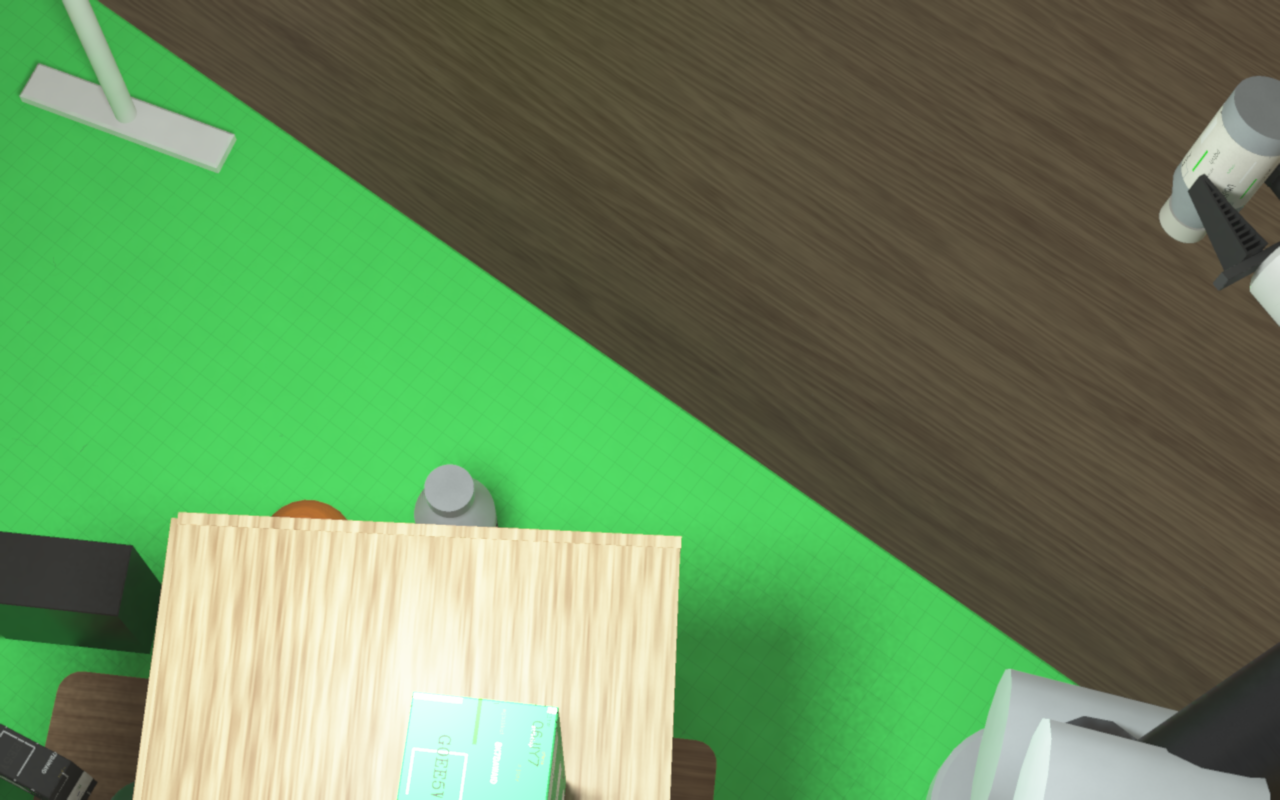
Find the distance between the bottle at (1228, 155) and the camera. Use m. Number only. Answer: 1.12
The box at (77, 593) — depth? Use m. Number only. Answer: 1.27
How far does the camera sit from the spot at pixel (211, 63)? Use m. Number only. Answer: 2.37
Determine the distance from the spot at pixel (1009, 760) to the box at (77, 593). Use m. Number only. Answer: 0.58
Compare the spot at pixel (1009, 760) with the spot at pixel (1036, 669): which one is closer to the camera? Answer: spot at pixel (1009, 760)
